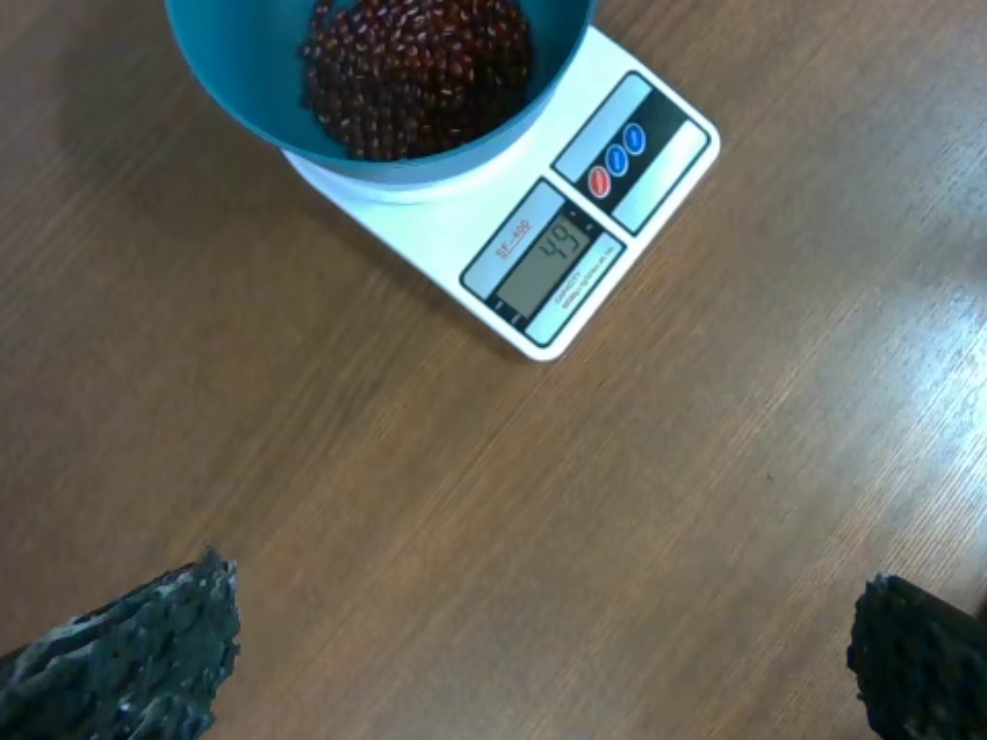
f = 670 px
Relative to the end effector, the red button at 599,177 falls on the right.
The gripper is lined up with the blue button at 634,134 once it moves 40 mm to the right and 31 mm up.
Distance from the fingertips to the white scale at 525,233: 257 mm.
